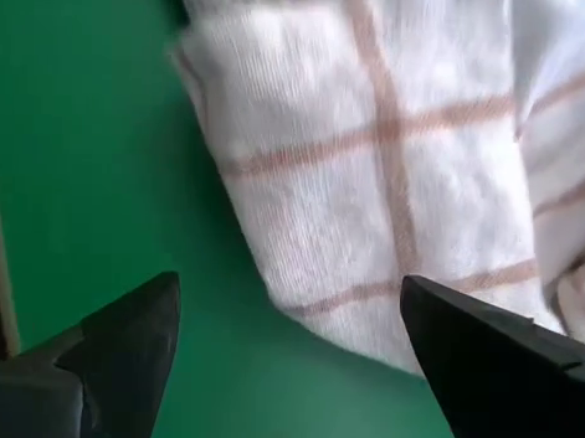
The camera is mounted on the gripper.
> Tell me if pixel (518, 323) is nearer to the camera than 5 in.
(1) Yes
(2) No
1
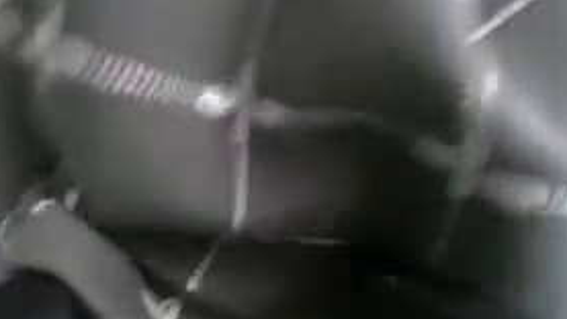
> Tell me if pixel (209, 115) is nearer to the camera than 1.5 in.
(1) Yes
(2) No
2
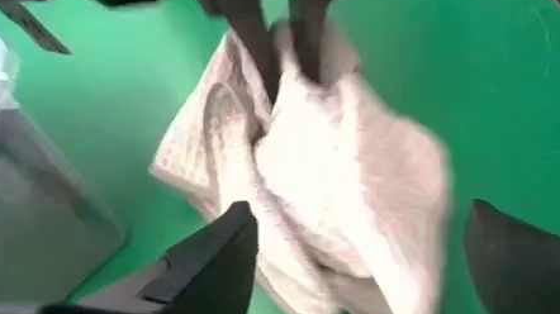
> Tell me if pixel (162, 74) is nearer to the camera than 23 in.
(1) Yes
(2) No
1
